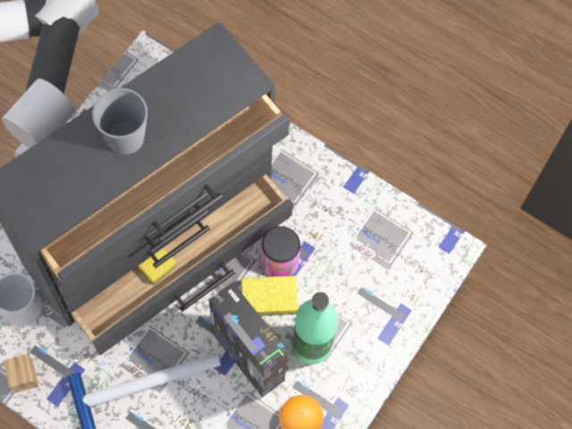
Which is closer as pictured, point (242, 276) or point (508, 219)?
point (242, 276)

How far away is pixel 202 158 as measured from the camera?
6.981ft

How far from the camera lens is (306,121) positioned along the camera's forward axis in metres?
3.583

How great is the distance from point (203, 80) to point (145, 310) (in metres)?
0.475

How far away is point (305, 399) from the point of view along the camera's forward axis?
227.2 cm

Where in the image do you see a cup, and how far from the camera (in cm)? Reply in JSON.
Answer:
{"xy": [121, 120], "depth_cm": 204.9}

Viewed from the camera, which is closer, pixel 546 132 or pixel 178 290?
pixel 178 290

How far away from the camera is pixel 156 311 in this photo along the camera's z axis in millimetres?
2361

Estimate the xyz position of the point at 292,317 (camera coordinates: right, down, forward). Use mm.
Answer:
(13, 199, 2395)

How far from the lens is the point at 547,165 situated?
10.507 feet

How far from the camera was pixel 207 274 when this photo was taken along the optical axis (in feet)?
7.850

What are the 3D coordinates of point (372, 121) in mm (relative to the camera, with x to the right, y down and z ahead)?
(250, -270, 3589)

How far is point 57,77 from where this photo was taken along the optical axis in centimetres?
221.7

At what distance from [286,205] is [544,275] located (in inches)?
50.55

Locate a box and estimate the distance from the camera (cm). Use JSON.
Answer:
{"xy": [248, 340], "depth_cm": 214.3}

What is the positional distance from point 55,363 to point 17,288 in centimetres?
16.8

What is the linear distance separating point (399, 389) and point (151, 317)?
1128 millimetres

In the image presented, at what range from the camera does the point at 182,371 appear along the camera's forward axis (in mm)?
2327

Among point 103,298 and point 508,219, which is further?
point 508,219
